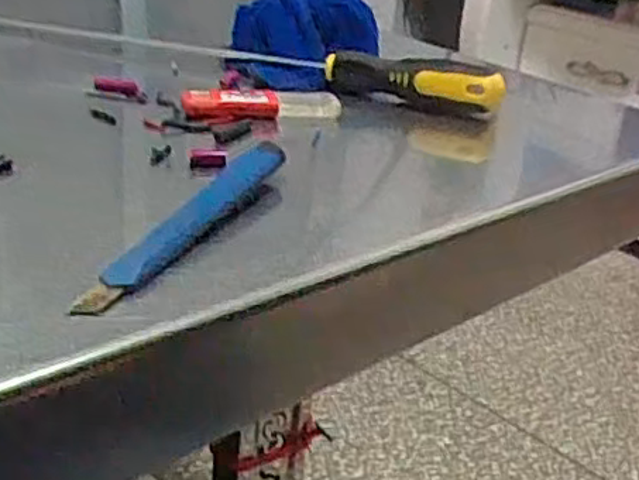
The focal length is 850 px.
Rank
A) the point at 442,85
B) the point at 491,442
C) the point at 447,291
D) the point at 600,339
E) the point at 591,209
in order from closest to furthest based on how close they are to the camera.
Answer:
the point at 447,291 → the point at 591,209 → the point at 442,85 → the point at 491,442 → the point at 600,339

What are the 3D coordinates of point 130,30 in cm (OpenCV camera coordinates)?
(-39.4, -43.6, 177.2)

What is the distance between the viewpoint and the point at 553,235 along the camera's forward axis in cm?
41.1

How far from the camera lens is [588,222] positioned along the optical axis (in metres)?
0.430

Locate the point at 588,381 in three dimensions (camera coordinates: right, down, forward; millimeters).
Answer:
(476, 250, 1486)

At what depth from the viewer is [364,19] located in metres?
0.573

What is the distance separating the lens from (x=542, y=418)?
1.369m

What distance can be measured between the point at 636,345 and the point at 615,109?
3.888 ft

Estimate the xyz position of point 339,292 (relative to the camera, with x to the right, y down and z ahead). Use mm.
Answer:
(7, 20, 313)

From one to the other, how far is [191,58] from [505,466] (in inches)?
35.99

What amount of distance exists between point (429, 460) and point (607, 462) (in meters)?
0.281

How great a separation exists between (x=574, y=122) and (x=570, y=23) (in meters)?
1.647

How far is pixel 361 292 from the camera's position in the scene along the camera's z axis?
0.322 meters

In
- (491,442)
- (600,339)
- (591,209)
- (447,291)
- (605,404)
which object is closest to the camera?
(447,291)

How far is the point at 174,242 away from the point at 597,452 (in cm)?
116.5

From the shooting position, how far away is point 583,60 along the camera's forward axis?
2.036m

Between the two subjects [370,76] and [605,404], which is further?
[605,404]

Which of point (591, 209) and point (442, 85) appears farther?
point (442, 85)

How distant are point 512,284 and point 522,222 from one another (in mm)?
31

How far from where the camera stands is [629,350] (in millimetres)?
1598

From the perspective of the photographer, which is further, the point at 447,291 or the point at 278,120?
the point at 278,120

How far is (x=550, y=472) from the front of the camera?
49.45 inches

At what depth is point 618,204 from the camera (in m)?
0.439
